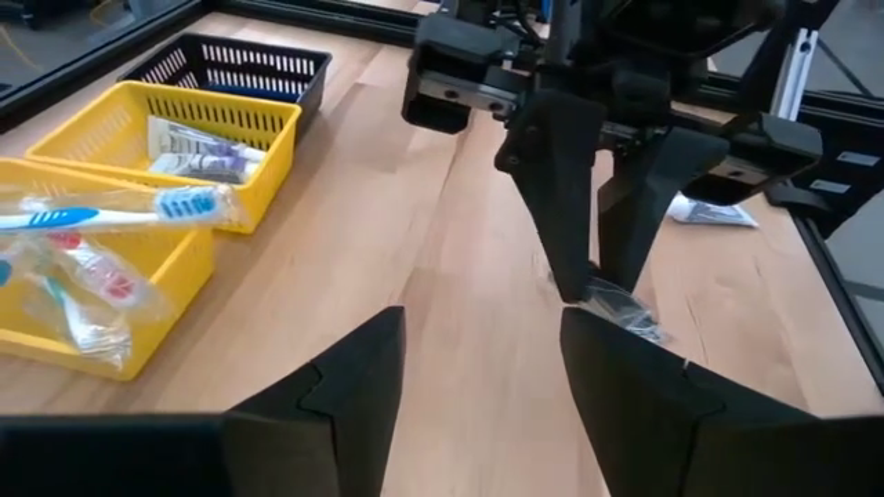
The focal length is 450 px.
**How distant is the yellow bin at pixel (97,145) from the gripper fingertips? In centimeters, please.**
38.2 cm

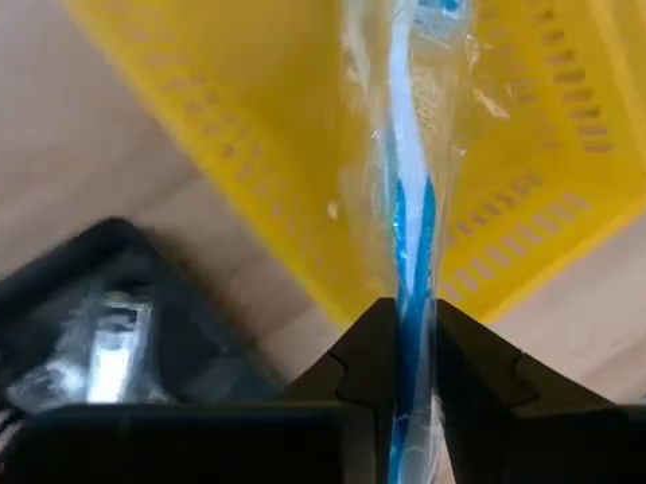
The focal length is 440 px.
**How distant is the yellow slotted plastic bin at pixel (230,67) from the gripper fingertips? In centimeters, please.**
10.5 cm

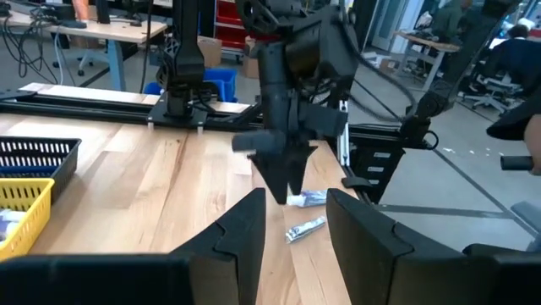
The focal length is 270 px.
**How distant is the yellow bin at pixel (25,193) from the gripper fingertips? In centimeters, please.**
39.3 cm

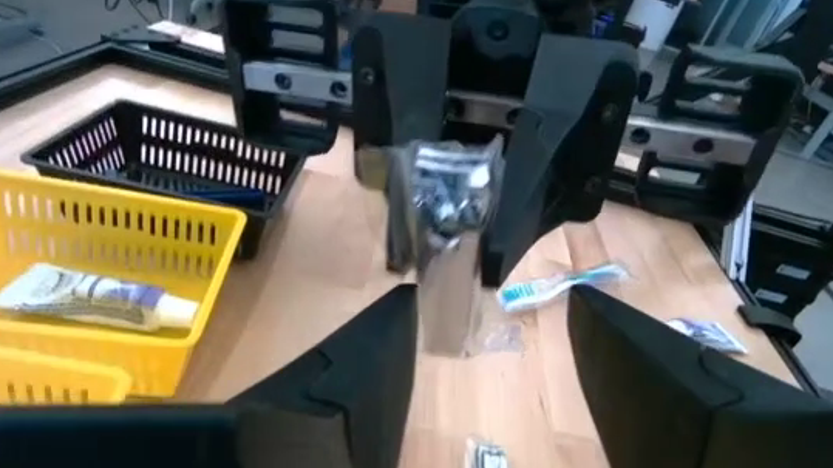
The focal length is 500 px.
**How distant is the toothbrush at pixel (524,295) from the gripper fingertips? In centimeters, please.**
30.5 cm

